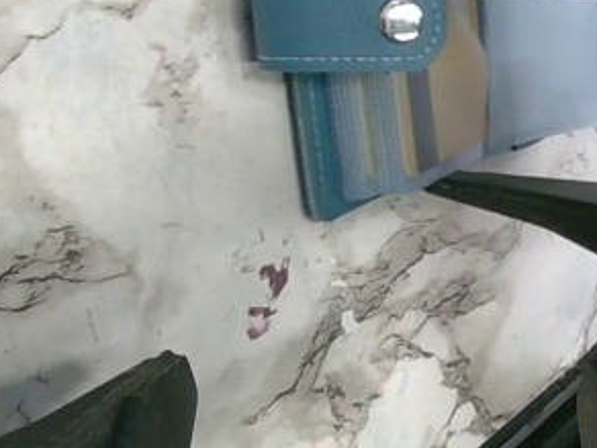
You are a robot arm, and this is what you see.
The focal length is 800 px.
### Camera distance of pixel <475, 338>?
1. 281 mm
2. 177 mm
1. 281 mm

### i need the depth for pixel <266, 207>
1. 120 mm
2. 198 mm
2. 198 mm

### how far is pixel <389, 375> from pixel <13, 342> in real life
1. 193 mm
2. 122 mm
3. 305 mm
2. 122 mm

